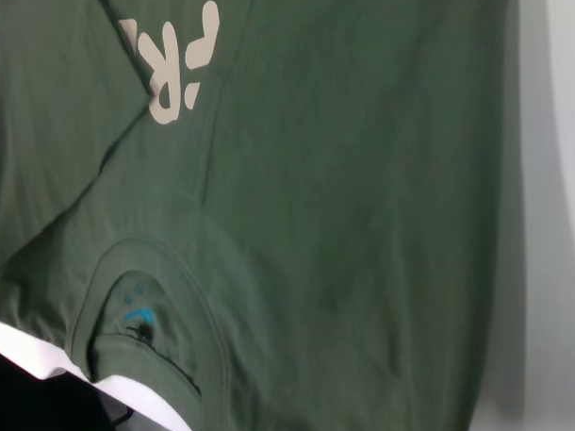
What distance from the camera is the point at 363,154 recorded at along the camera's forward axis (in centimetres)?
21.8

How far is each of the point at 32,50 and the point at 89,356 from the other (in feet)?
0.744

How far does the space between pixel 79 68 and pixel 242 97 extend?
16.9cm

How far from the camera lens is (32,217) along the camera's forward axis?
1.523 ft

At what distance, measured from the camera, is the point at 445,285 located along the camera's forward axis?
0.201 m

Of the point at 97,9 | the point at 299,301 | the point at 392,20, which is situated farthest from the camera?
the point at 97,9

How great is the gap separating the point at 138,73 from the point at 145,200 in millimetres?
73

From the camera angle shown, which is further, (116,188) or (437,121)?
(116,188)

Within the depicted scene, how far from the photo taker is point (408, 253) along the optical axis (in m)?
0.209

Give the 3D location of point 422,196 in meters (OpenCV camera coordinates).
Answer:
(0.048, -0.007, 0.202)

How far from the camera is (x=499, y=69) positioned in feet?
0.594

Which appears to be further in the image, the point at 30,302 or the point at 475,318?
the point at 30,302

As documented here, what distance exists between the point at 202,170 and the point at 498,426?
178 mm

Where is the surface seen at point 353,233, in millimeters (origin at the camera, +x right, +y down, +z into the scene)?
(26, 7, 226)

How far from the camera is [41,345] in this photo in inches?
19.29

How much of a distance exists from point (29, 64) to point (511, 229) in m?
0.377

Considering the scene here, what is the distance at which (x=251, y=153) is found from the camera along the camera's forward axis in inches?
10.37

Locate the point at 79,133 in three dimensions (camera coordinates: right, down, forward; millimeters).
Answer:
(-141, -56, 395)

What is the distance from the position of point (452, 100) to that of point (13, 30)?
1.220ft

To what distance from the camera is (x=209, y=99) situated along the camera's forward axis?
0.926 ft

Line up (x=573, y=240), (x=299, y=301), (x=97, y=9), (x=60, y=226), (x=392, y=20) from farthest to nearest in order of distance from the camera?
(x=60, y=226), (x=97, y=9), (x=299, y=301), (x=392, y=20), (x=573, y=240)

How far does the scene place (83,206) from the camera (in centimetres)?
40.8

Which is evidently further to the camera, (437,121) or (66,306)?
(66,306)
